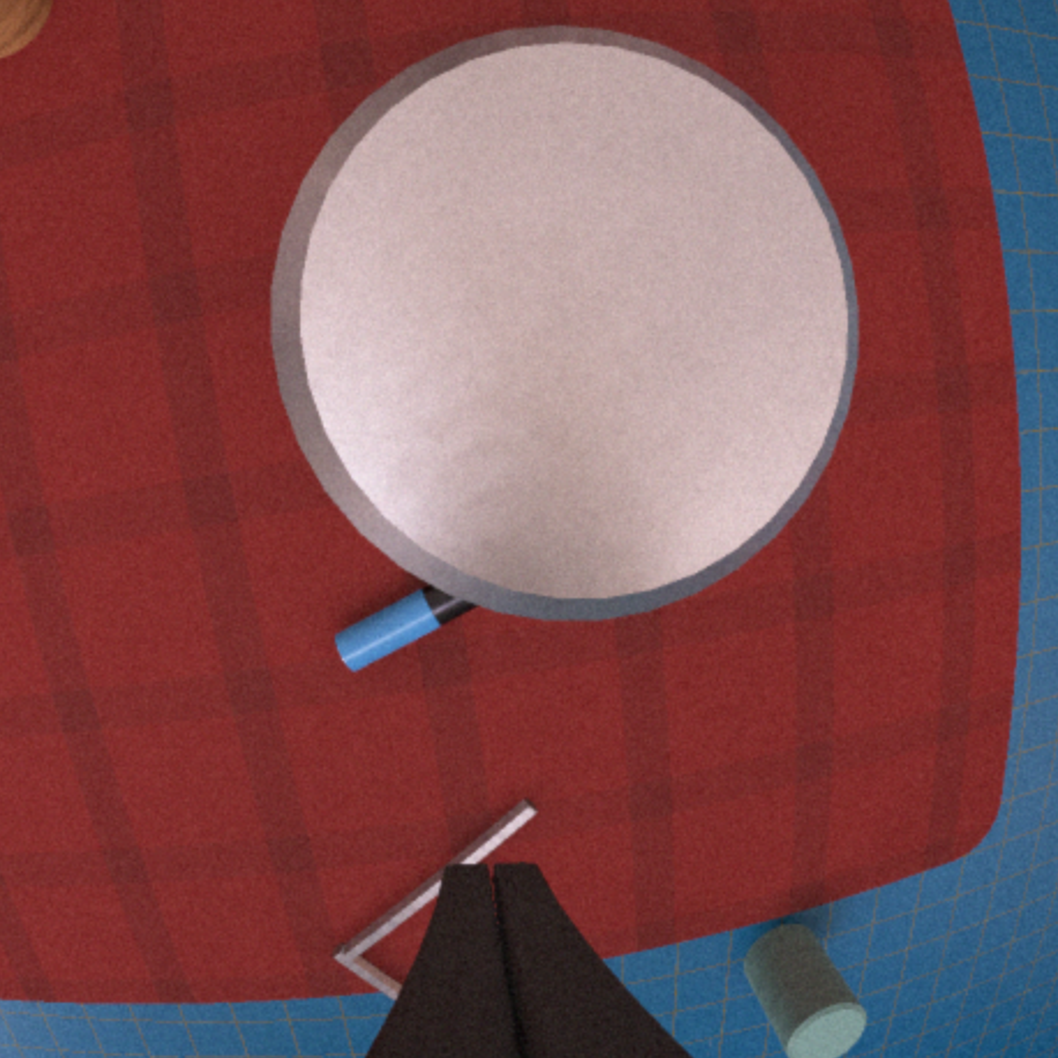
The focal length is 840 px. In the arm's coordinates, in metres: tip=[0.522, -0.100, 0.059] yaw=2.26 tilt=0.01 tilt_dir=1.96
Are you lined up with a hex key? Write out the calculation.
Hex key: at (421, 897)
Spot straight below the gripper: (454, 644)
Offset right in the picture: about -0.009 m
Offset up in the picture: about -0.075 m
Picture right, in the arm's axes = (cos(yaw), sin(yaw)) = (cos(2.26), sin(2.26)) = (-0.636, 0.772)
Picture up, in the arm's axes = (-sin(yaw), cos(yaw)) = (-0.772, -0.636)
Move = offset right * picture right + offset up * picture up = -0.009 * (-0.636, 0.772) + (-0.075) * (-0.772, -0.636) = (0.064, 0.041) m
New position = tip + move = (0.522, -0.100) + (0.064, 0.041) = (0.586, -0.059) m
Length of the move = sqrt(0.064^2 + 0.041^2) = 0.076 m
Lined up (within 0.02 m)? 0.076 >= 0.02, so no
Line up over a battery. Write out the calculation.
Battery: at (398, 624)
Spot straight below the gripper: (454, 644)
Offset right in the picture: about -0.015 m
Offset up in the picture: about 0.008 m
Picture right, in the arm's axes = (cos(yaw), sin(yaw)) = (cos(2.26), sin(2.26)) = (-0.636, 0.772)
Picture up, in the arm's axes = (-sin(yaw), cos(yaw)) = (-0.772, -0.636)
Move = offset right * picture right + offset up * picture up = -0.015 * (-0.636, 0.772) + 0.008 * (-0.772, -0.636) = (0.003, -0.017) m
New position = tip + move = (0.522, -0.100) + (0.003, -0.017) = (0.525, -0.117) m
Length of the move = sqrt(0.003^2 + (-0.017)^2) = 0.017 m
Already lined up (within 0.02 m)? 0.017 < 0.02, so yes
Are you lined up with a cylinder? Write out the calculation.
Cylinder: at (805, 994)
Spot straight below the gripper: (454, 644)
Offset right in the picture: about 0.103 m
Offset up in the picture: about -0.103 m
Picture right, in the arm's axes = (cos(yaw), sin(yaw)) = (cos(2.26), sin(2.26)) = (-0.636, 0.772)
Picture up, in the arm's axes = (-sin(yaw), cos(yaw)) = (-0.772, -0.636)
Move = offset right * picture right + offset up * picture up = 0.103 * (-0.636, 0.772) + (-0.103) * (-0.772, -0.636) = (0.014, 0.145) m
New position = tip + move = (0.522, -0.100) + (0.014, 0.145) = (0.536, 0.045) m
Length of the move = sqrt(0.014^2 + 0.145^2) = 0.146 m
Lined up (within 0.02 m)? 0.146 >= 0.02, so no
